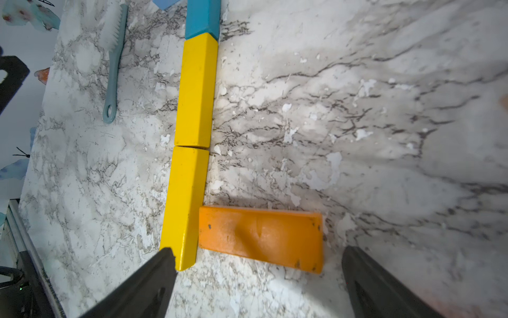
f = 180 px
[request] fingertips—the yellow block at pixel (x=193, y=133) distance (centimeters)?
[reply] 10.1 cm
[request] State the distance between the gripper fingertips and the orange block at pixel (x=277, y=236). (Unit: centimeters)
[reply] 1.8 cm
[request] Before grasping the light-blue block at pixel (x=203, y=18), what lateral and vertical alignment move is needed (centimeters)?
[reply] 4.6 cm left and 12.0 cm up
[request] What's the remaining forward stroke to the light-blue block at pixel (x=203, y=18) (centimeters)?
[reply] 12.5 cm
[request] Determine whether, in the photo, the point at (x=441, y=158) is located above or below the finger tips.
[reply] above
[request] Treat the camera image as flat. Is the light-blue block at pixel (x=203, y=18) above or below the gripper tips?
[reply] above
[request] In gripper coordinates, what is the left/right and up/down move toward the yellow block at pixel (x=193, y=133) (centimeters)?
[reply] 5.2 cm left and 3.9 cm up
